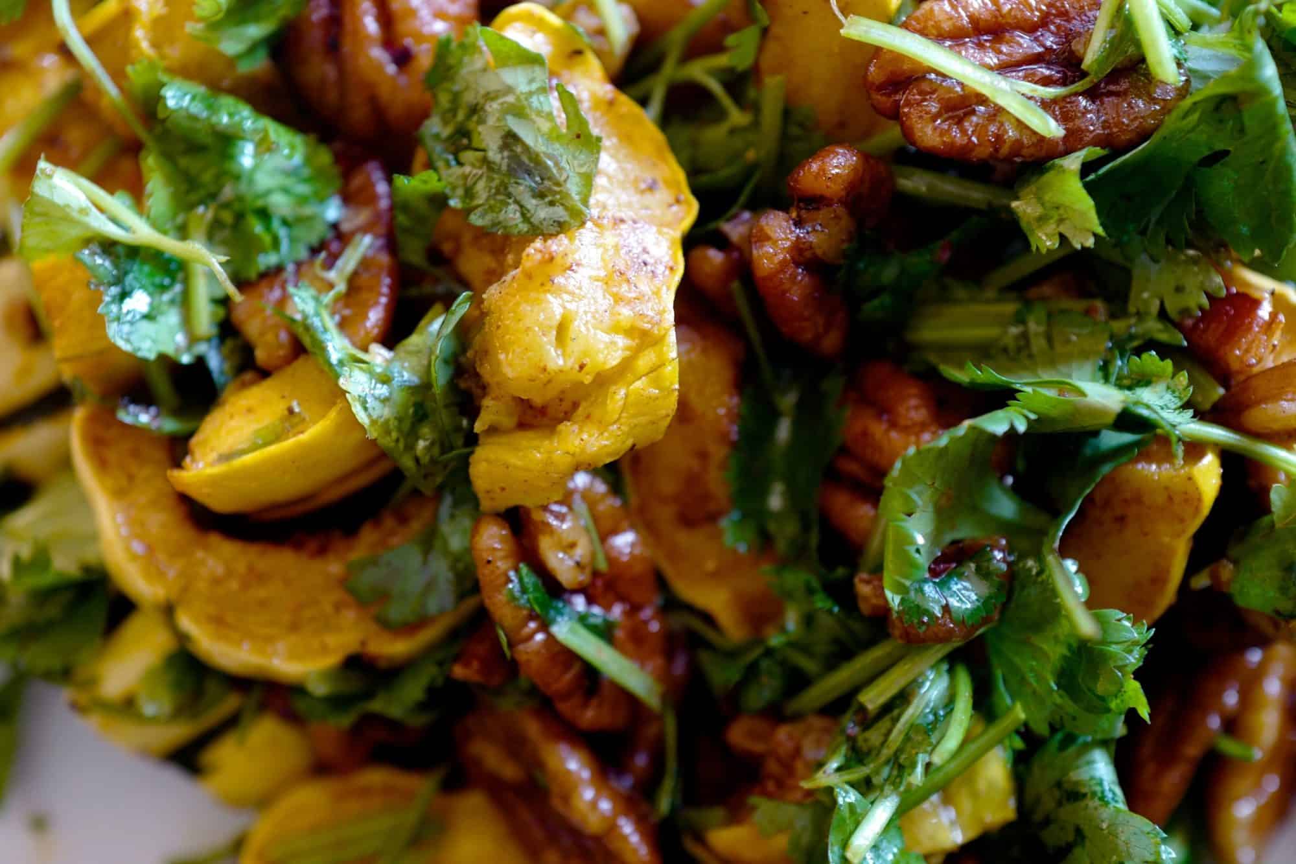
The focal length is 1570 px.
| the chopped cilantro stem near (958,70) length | 28 millimetres. |
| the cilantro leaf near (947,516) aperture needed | 26 millimetres. |
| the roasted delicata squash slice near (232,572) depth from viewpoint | 208 millimetres. |
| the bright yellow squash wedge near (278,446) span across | 17 millimetres. |
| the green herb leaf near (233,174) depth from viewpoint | 202 millimetres. |
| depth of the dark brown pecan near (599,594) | 209 millimetres. |
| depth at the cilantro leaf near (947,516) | 191 millimetres. |
